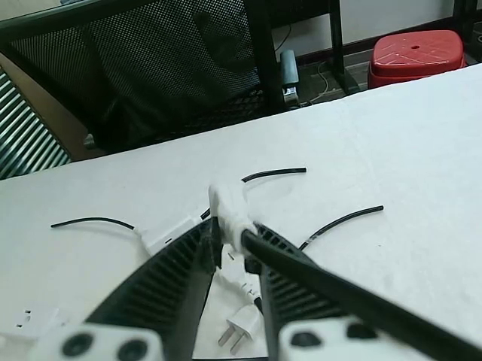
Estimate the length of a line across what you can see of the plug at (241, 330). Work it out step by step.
Real size ≈ 2.0 cm
Opposite edges: (229, 317), (248, 338)
Size in pixels = √((248 − 229)² + (338 − 317)²) = 28 px
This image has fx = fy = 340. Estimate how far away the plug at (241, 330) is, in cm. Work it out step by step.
Distance = focal length × real size ÷ size in pixels = 340 × 2.0 ÷ 28 = 24.3 cm
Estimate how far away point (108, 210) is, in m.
0.39
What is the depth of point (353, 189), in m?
0.32
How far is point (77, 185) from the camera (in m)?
0.44
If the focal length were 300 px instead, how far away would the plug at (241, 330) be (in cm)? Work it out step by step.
Distance = focal length × real size ÷ size in pixels = 300 × 2.0 ÷ 28 = 21.4 cm
